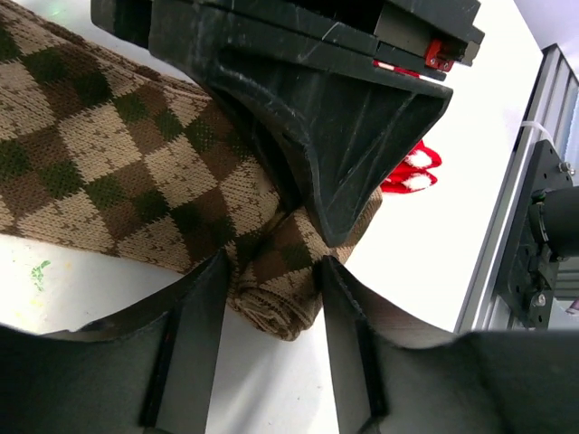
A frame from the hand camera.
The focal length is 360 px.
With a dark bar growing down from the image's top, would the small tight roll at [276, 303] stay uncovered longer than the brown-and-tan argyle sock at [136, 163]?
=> Yes
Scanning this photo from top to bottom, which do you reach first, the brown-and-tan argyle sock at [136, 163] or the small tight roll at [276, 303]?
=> The brown-and-tan argyle sock
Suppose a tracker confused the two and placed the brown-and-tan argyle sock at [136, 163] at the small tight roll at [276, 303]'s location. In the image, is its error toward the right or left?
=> Right
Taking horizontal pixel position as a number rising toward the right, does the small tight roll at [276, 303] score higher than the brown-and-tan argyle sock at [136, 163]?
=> Yes
